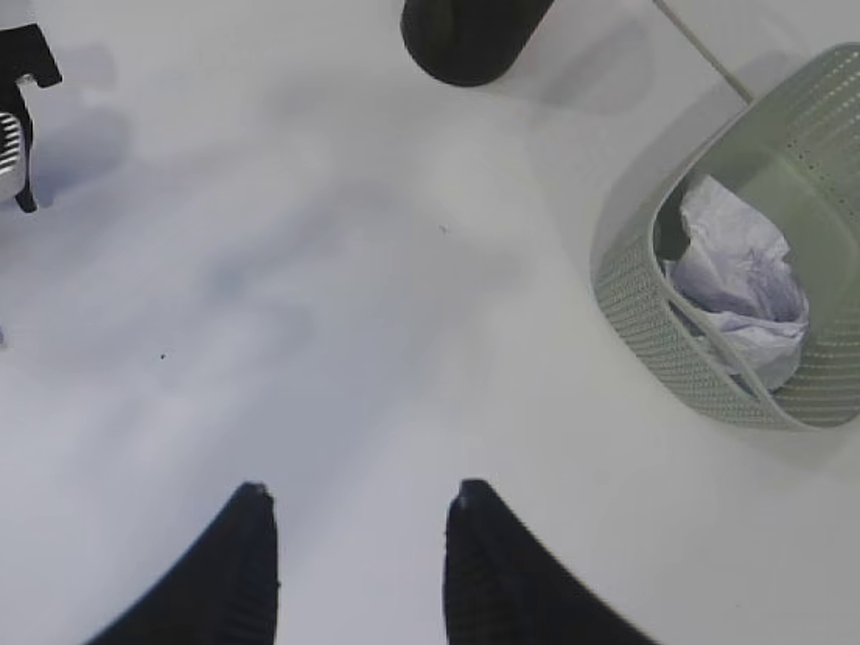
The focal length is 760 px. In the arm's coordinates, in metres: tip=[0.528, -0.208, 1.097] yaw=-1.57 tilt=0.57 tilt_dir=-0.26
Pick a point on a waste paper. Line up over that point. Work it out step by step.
Waste paper: pixel (737, 266)
Where the gripper would land: (259, 454)
Gap right in the picture ≈ 0.269 m
Gap up in the picture ≈ 0.103 m
Picture right, in the arm's axes = (cos(yaw), sin(yaw)) = (cos(-1.57), sin(-1.57)) = (0.001, -1.000)
Picture up, in the arm's axes = (-sin(yaw), cos(yaw)) = (1.000, 0.001)
Move = gap right × picture right + gap up × picture up = 0.269 × (0.001, -1.000) + 0.103 × (1.000, 0.001) = (0.103, -0.269) m
Target = tip + move = (0.528, -0.208) + (0.103, -0.269) = (0.631, -0.477) m
Distance to move = √(0.103² + (-0.269)²) = 0.288 m
Already lined up (within 0.02 m)? 0.288 ≥ 0.02, so no
